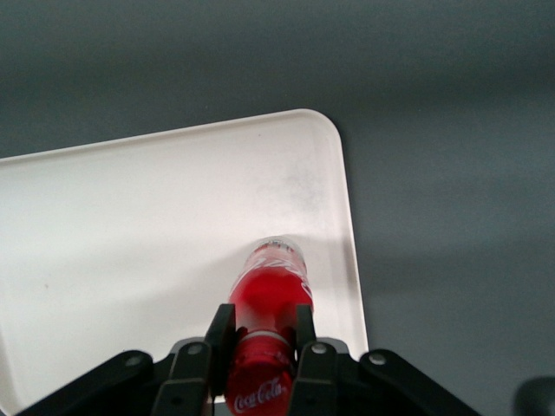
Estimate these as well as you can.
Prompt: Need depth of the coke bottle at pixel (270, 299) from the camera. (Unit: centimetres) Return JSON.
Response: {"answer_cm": 16.0}

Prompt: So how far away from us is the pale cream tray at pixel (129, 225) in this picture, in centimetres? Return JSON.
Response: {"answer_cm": 31.9}

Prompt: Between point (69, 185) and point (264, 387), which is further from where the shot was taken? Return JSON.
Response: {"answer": "point (69, 185)"}

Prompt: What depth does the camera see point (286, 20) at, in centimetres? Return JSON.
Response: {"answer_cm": 29.4}

